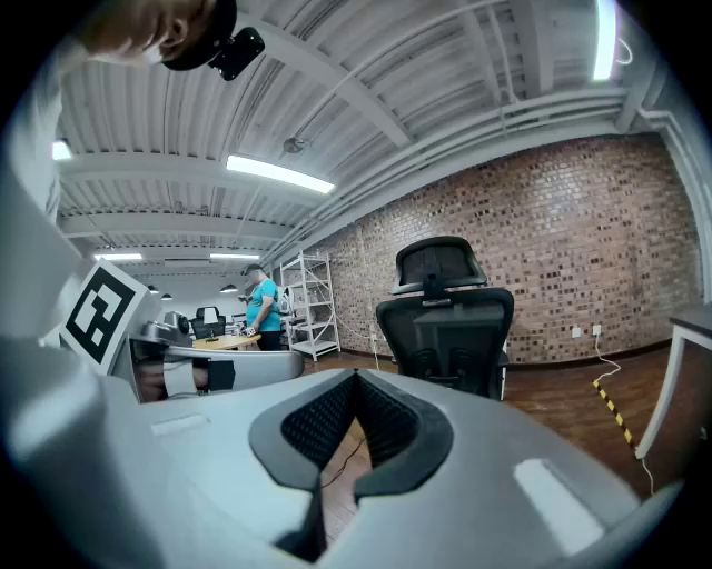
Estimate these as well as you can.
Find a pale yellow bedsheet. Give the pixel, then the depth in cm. I can't tell, because I don't see any pale yellow bedsheet.
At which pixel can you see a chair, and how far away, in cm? x=447, y=316, 55 centimetres
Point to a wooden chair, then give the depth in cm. I'd need a view that shows the wooden chair, and this one doesn't.
